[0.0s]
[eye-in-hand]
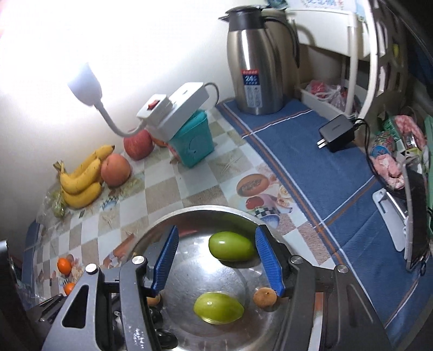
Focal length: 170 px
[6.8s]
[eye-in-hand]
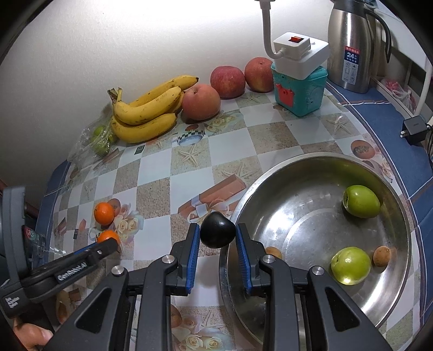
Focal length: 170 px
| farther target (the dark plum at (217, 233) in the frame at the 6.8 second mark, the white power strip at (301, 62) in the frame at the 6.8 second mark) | The white power strip |
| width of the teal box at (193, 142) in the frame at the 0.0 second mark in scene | 72 mm |
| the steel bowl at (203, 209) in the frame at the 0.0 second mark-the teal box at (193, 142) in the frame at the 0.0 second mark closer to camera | The steel bowl |
